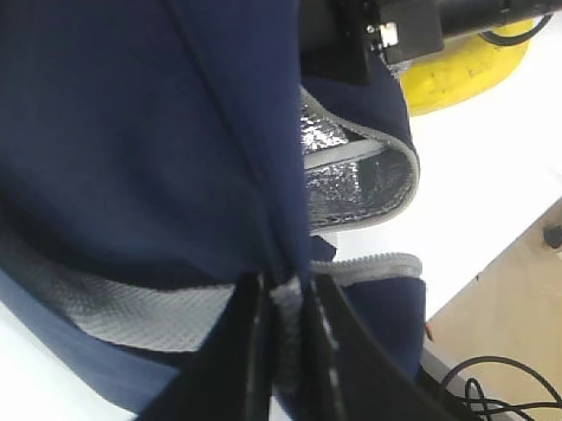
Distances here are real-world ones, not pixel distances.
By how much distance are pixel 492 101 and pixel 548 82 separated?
0.054m

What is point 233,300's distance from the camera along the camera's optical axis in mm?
106

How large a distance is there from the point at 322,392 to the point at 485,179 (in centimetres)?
34.5

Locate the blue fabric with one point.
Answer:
[111,77]

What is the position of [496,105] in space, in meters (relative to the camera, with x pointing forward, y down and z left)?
(0.399, -0.072, -0.148)

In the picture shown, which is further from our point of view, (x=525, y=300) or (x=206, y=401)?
(x=525, y=300)

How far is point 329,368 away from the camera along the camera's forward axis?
0.084 metres

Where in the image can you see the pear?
(465,77)

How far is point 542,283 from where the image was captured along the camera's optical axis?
5.072 feet

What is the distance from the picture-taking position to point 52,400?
25.8cm

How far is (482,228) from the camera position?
15.48 inches

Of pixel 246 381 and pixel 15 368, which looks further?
pixel 15 368

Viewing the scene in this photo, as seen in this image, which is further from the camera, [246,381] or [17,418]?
[17,418]

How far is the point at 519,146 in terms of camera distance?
1.338 feet

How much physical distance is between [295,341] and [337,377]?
0.024m

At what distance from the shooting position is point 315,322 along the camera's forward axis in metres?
0.097

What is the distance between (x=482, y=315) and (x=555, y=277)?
0.258m

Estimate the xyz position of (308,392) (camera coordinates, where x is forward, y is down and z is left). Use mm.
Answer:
(97, 29, -4)

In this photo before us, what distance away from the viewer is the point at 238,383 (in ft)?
0.263
